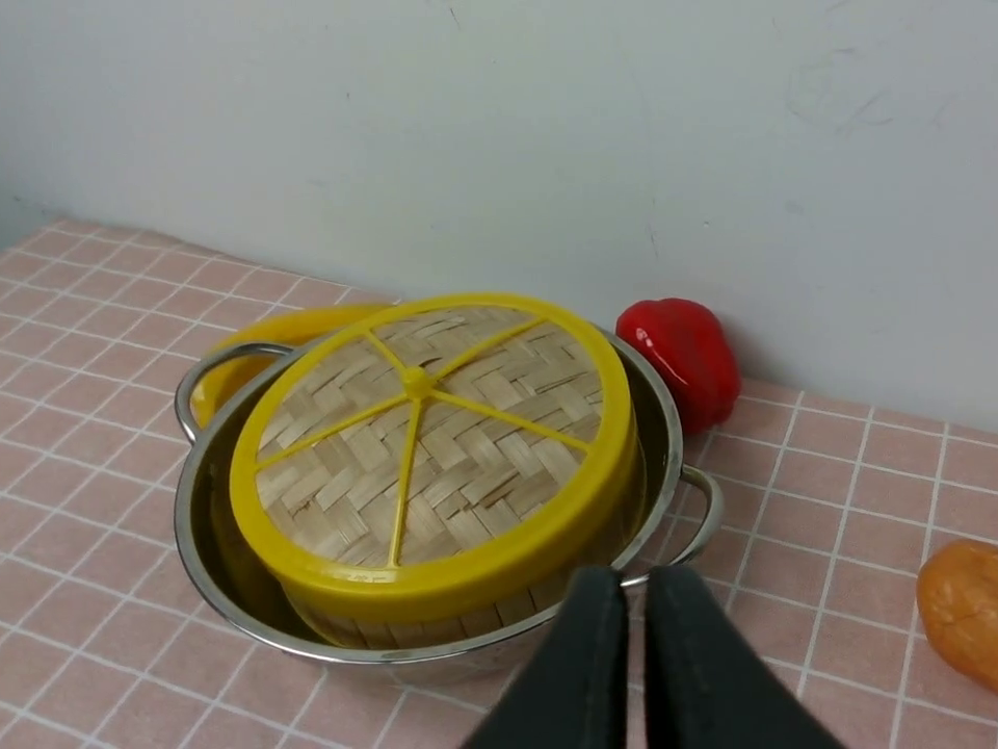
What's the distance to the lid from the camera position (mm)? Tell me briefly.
481 mm or so.

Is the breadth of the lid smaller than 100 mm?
nope

